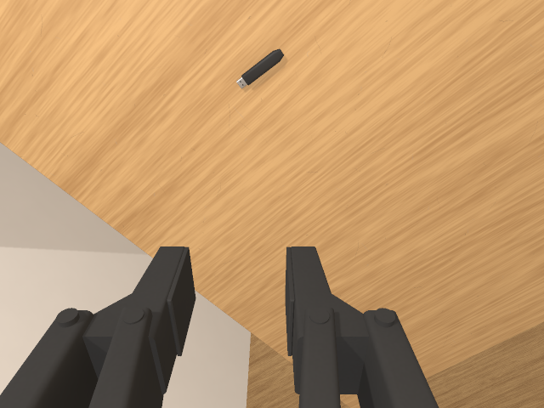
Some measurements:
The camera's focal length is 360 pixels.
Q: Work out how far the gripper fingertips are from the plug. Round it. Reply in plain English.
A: Distance from the claw tips to the plug is estimated at 25 cm.
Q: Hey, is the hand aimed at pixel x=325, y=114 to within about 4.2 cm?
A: no
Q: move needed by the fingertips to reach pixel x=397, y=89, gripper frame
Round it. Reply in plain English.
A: Relative to the jaws and in their own frame, pixel x=397, y=89 is 13 cm right, 0 cm up and 26 cm forward.
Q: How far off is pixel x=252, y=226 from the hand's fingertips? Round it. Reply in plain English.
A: The straight-line distance between the gripper tips and pixel x=252, y=226 is 30 cm.
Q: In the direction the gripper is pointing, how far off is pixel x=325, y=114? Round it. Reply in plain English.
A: The along-axis distance from the fingertips to pixel x=325, y=114 works out to 26 cm.
